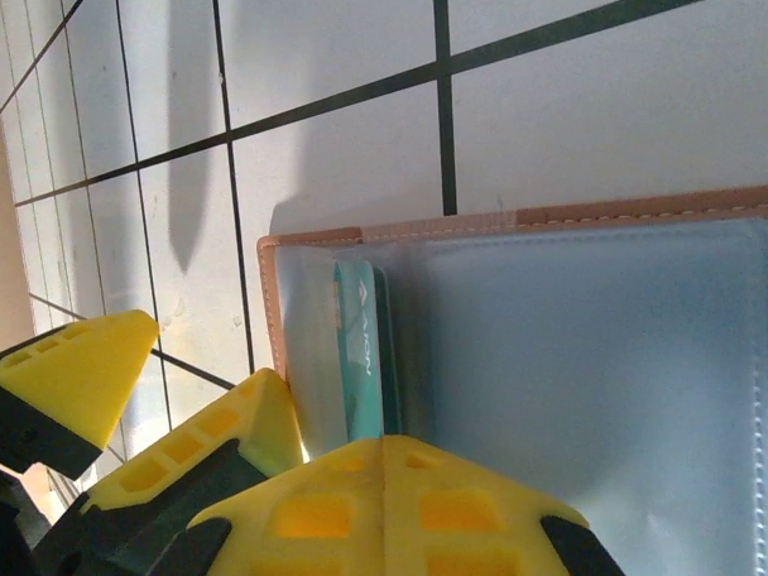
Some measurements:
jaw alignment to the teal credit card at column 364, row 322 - 0.00 m to the left / 0.01 m up
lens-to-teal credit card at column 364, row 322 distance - 0.12 m
